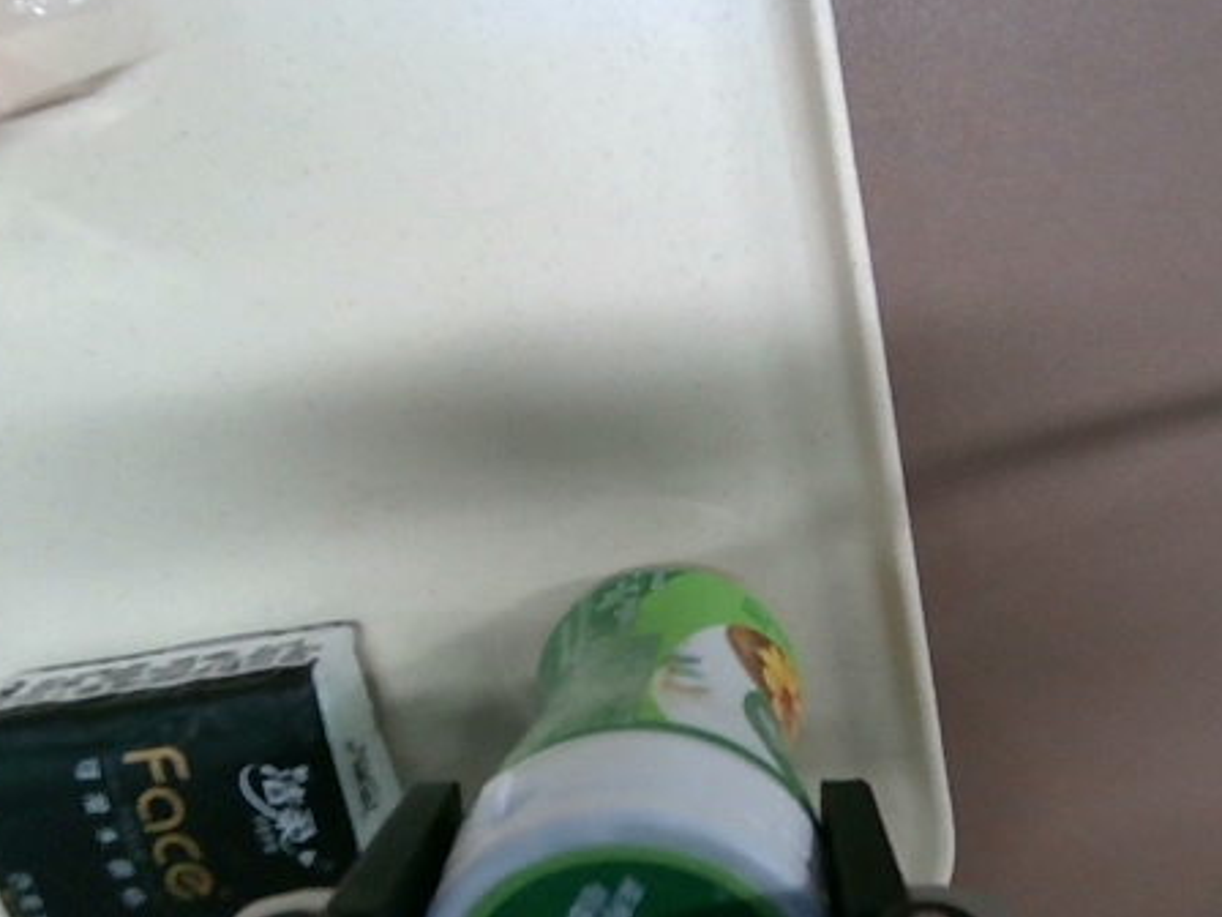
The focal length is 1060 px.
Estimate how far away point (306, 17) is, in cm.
18.4
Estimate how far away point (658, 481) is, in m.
0.20
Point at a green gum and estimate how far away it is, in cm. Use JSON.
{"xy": [647, 866], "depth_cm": 12.4}
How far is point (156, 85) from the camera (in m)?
0.19
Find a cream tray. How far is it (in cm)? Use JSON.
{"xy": [511, 214], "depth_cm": 19.2}
